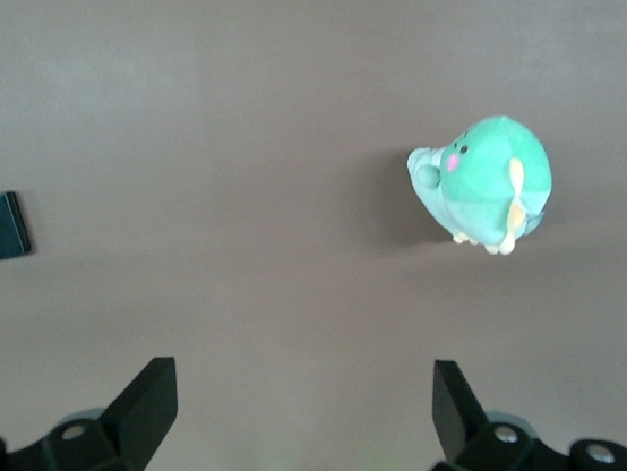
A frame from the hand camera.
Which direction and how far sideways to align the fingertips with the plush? 14.7 centimeters right
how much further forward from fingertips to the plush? 24.2 centimeters
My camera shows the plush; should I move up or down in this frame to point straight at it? Up
